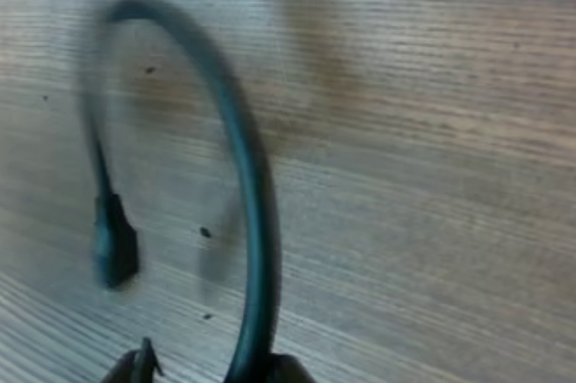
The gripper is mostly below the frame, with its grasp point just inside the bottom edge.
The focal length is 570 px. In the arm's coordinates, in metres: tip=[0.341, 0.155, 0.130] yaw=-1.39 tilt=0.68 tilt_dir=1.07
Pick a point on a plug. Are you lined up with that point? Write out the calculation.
Plug: at (116, 235)
Going straight down, the gripper lands at: (413, 258)
Error right in the picture ≈ -0.147 m
Error up in the picture ≈ -0.002 m
Picture right, in the arm's axes = (cos(yaw), sin(yaw)) = (cos(-1.39), sin(-1.39)) = (0.180, -0.984)
Picture up, in the arm's axes = (-sin(yaw), cos(yaw)) = (0.984, 0.180)
Move = error right * picture right + error up * picture up = -0.147 * (0.180, -0.984) + (-0.002) * (0.984, 0.180) = (-0.028, 0.144) m
Goal = tip + move = (0.341, 0.155) + (-0.028, 0.144) = (0.313, 0.299) m
Distance to move = sqrt((-0.028)^2 + 0.144^2) = 0.147 m
Lined up (within 0.02 m)? 0.147 >= 0.02, so no
